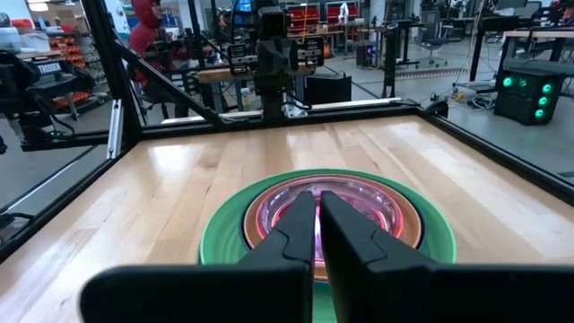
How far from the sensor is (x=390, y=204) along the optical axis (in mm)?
330

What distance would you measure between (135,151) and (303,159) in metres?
0.407

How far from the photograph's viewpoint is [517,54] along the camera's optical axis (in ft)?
13.186

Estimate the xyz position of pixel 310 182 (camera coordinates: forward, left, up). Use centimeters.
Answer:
(38.8, -3.2, -2.7)

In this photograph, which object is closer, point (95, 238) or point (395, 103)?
point (95, 238)

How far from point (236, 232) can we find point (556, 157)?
318.6cm

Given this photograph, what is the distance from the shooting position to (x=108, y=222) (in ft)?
1.365

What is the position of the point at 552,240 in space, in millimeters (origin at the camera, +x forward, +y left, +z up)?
(315, -289, -86)

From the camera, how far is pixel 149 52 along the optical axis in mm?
2039

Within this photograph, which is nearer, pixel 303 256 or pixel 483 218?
pixel 303 256

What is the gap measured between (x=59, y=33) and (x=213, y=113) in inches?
205.31

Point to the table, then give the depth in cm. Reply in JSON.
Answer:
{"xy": [134, 193], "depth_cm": 49.0}

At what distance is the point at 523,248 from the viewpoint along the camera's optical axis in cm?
30.9

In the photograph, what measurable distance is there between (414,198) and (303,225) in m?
0.293

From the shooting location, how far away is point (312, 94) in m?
2.836

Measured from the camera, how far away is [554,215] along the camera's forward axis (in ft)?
1.151

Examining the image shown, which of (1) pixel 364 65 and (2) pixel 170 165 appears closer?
(2) pixel 170 165

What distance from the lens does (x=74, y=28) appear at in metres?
4.614
